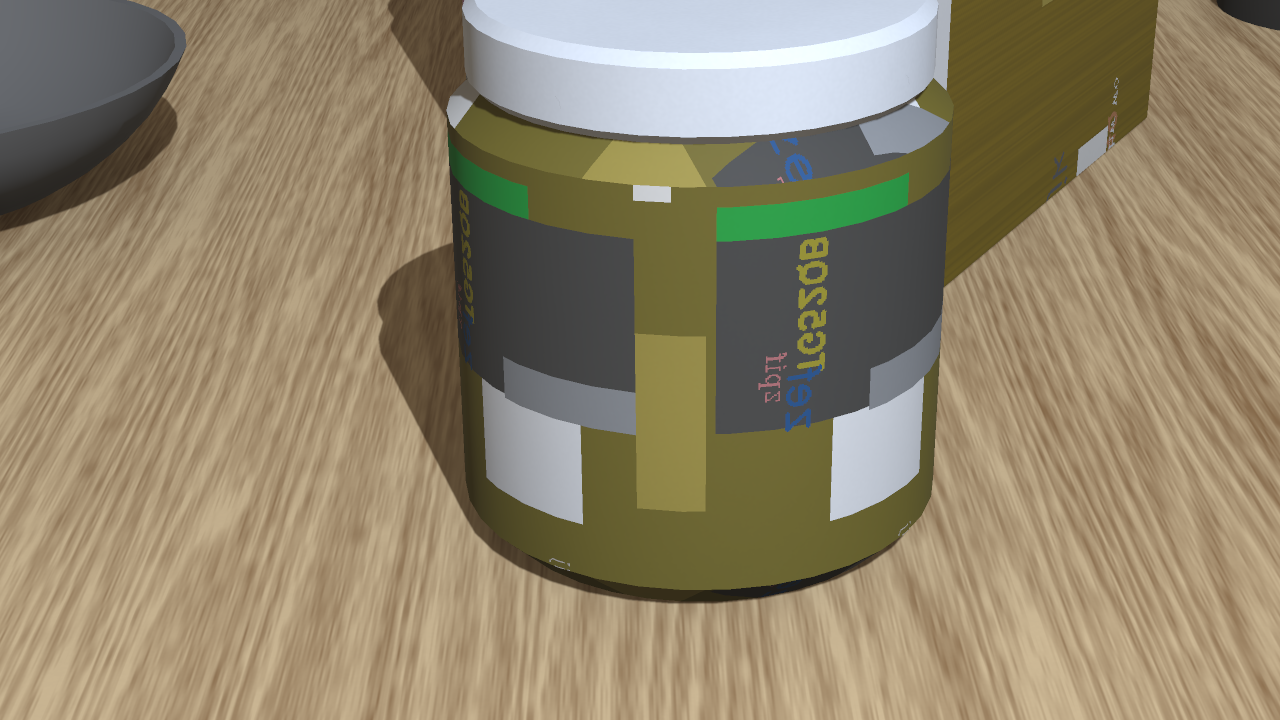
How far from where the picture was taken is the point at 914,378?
0.356 meters

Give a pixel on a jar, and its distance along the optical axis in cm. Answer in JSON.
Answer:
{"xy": [699, 284], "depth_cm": 32.7}

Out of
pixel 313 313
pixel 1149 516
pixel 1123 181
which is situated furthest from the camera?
pixel 1123 181

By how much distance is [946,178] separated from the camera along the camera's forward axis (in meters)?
0.352

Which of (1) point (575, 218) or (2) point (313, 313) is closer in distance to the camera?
(1) point (575, 218)

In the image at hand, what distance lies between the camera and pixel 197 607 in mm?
359

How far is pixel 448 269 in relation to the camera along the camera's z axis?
500 mm

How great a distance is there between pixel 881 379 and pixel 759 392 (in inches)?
0.95

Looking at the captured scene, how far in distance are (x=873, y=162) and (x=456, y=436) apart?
0.126 meters

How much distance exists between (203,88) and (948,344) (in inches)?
11.18

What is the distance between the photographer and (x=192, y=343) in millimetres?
461

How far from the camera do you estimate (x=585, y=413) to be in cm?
34.2

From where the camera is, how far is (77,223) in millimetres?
531

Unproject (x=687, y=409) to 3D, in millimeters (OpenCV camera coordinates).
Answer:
(8, 8, 336)

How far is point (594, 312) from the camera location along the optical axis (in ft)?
1.094

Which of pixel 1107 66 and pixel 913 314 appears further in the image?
pixel 1107 66

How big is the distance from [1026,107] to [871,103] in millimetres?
189

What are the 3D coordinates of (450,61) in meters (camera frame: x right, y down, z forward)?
(-0.061, -0.096, 0.660)
